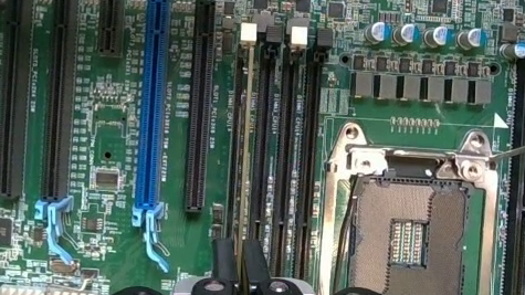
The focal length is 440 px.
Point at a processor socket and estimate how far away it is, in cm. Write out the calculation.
Location: (410, 234)
Endpoints: (324, 219), (495, 232)
Size in the image = √((495 − 324)² + (232 − 219)²) = 171 px
Physical size ≈ 7.7 cm
Distance from the camera = focal length × physical size ÷ size in the image = 440 × 7.7 ÷ 171 = 19.8 cm
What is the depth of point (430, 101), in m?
0.19
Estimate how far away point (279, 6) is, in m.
0.20
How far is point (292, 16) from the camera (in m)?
0.20
